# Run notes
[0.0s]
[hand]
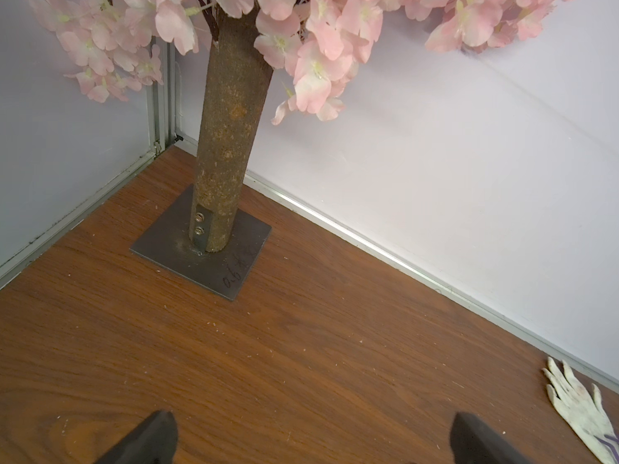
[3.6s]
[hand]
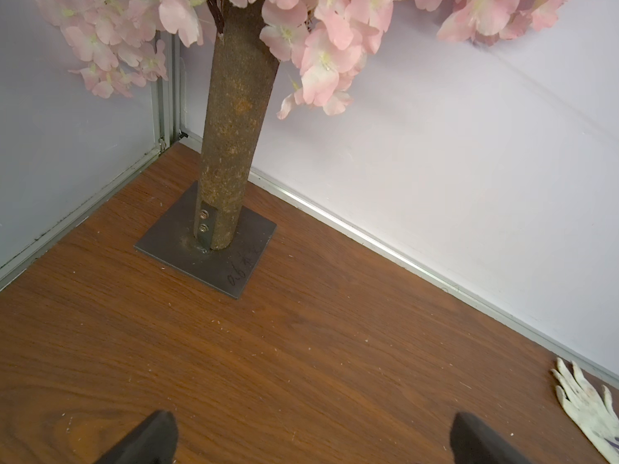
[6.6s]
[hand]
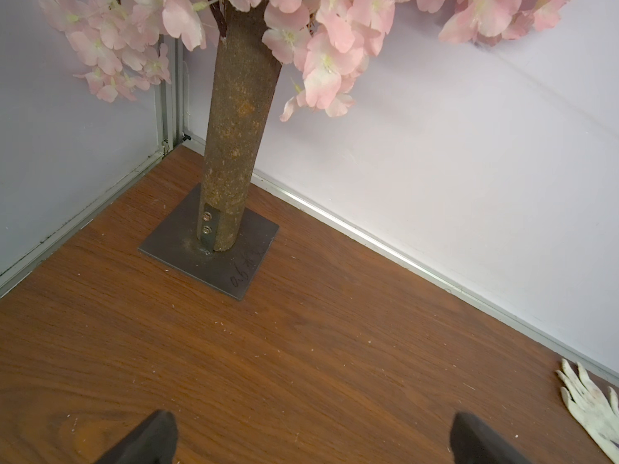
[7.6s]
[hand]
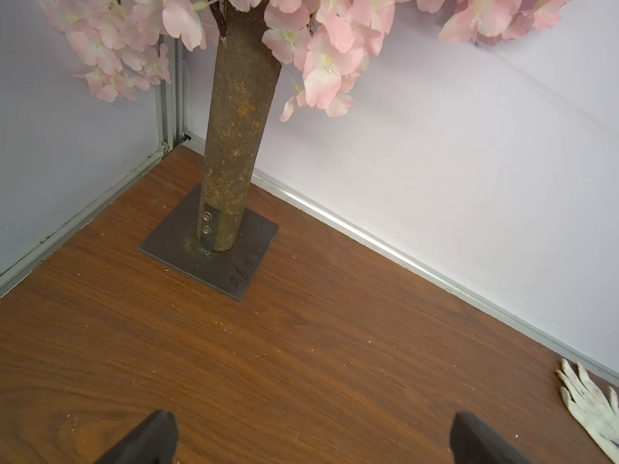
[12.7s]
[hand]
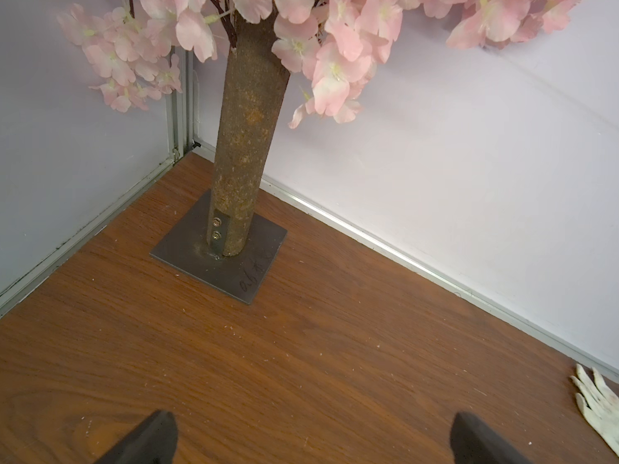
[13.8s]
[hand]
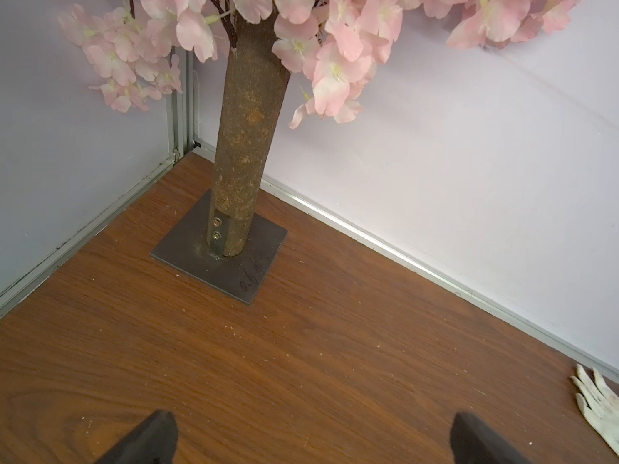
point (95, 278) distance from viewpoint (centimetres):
32.6
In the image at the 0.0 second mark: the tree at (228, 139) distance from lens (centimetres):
27.1
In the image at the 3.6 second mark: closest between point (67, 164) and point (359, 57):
point (359, 57)
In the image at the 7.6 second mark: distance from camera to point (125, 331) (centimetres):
29.7
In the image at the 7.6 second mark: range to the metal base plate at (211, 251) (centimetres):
38.8
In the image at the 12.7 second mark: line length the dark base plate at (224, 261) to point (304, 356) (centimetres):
16.3
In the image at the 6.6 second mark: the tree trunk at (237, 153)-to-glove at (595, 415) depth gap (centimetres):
17.6
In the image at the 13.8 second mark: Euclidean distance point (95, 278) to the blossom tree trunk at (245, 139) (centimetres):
23.8
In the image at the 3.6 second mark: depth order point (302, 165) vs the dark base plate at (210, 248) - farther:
point (302, 165)
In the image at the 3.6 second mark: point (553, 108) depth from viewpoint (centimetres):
34.8
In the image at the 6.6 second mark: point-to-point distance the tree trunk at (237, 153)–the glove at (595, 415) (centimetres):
70.2
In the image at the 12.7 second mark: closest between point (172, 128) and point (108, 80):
point (108, 80)
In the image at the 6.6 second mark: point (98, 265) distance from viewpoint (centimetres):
33.1
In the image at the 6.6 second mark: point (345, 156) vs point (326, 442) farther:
point (345, 156)
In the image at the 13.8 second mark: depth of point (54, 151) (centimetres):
32.9
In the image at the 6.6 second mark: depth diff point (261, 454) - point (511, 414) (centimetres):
-13.3
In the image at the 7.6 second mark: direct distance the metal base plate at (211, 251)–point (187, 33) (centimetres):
25.8
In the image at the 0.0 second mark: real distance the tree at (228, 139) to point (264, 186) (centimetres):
25.4
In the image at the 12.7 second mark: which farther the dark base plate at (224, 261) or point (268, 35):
dark base plate at (224, 261)
